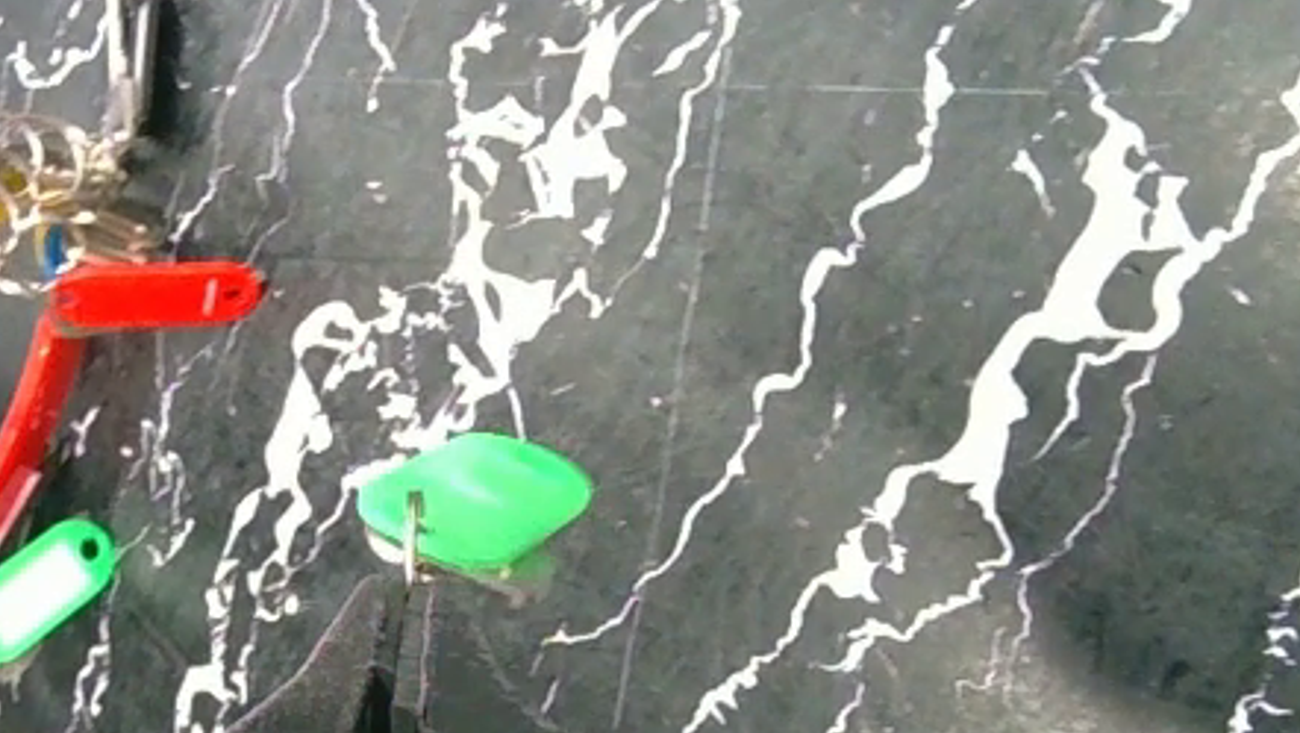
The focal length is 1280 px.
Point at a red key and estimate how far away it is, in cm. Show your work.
Pixel: (113, 292)
Edges: (53, 300), (264, 287)
Size in the image = sqrt((264 - 53)**2 + (300 - 287)**2) = 211 px
True size ~ 4.9 cm
Depth = focal length * true size / size in the image = 1280 * 4.9 / 211 = 29.7 cm
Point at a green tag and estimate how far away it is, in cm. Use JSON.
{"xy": [45, 584], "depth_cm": 33.6}
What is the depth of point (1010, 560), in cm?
21.0
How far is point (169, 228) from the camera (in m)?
0.33
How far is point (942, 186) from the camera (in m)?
0.21
